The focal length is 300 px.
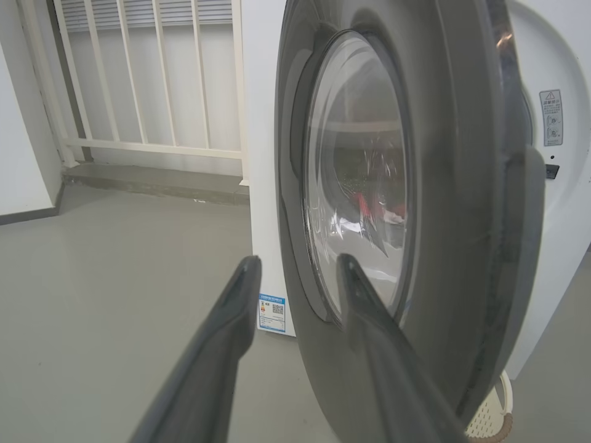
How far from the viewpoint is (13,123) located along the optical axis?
47.01 inches

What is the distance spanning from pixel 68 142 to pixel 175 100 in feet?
2.241

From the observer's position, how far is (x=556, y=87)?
1.390 feet

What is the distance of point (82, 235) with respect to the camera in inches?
49.02

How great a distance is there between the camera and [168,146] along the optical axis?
1482 mm

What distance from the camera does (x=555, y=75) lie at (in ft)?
1.371

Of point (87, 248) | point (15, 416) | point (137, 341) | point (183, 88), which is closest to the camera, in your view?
point (15, 416)

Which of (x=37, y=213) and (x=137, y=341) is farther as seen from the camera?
(x=37, y=213)

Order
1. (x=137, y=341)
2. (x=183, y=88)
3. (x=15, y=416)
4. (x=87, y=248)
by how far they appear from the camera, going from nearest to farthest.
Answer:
1. (x=15, y=416)
2. (x=137, y=341)
3. (x=87, y=248)
4. (x=183, y=88)

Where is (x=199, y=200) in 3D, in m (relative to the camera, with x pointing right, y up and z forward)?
(-0.515, 0.109, 1.620)

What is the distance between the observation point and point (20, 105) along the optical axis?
3.925 feet

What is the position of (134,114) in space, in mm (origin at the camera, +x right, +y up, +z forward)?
(-785, 520, 1484)

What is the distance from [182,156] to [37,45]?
2.619ft

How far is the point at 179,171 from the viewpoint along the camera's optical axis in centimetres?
167.4

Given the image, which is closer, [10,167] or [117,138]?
[10,167]

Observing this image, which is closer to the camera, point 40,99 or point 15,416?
point 15,416

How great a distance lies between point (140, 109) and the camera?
1.443m

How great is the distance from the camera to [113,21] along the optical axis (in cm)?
130.7

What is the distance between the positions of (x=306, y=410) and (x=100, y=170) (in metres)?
1.711

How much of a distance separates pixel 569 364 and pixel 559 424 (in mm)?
201

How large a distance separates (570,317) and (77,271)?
1.567 meters

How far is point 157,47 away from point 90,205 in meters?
0.856

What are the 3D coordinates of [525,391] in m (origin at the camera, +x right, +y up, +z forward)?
(0.507, -0.375, 0.618)
